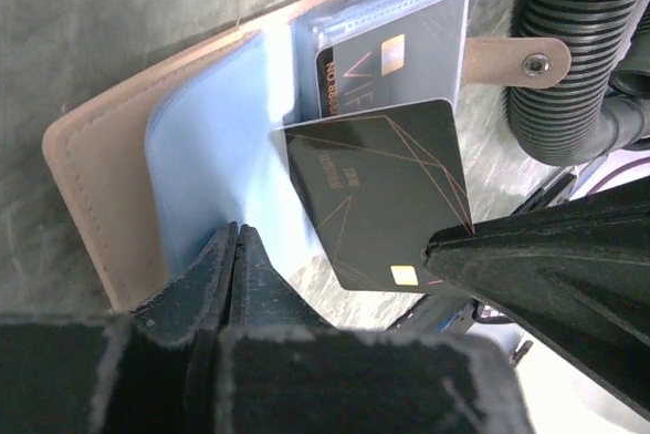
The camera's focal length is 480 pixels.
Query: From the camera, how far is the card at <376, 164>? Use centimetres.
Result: 14.7 cm
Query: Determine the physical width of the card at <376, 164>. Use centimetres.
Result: 5.3 cm
